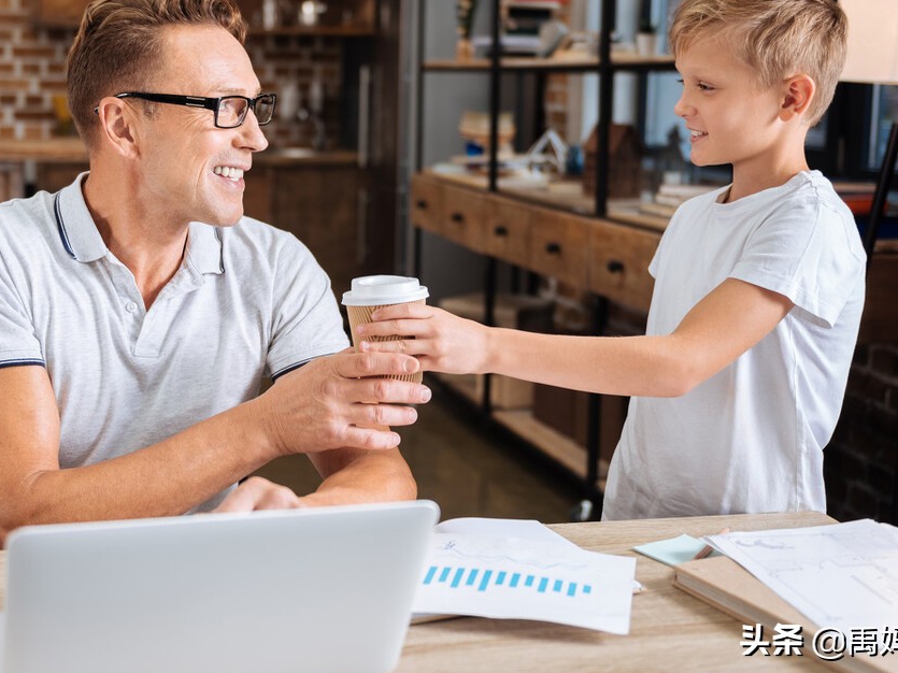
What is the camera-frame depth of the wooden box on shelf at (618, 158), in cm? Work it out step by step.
Opposite edges: (614, 122), (614, 198)
Real size across the view ≈ 22.9 cm
Apparent size = 198 - 122 = 76 px
Focal length ≈ 1220 px
Depth = focal length × real size / apparent size = 1220 × 22.9 / 76 = 367.6 cm
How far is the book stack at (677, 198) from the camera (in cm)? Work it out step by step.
Opposite edges: (639, 212), (720, 187)
Real size across the view ≈ 23.3 cm
Apparent size = √((720 - 639)² + (212 - 187)²) = 85 px
Depth = focal length × real size / apparent size = 1220 × 23.3 / 85 = 334.4 cm
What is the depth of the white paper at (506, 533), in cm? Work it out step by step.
Opposite edges: (435, 533), (579, 547)
Real size across the view ≈ 16.5 cm
Apparent size = √((579 - 435)² + (547 - 533)²) = 145 px
Depth = focal length × real size / apparent size = 1220 × 16.5 / 145 = 138.8 cm
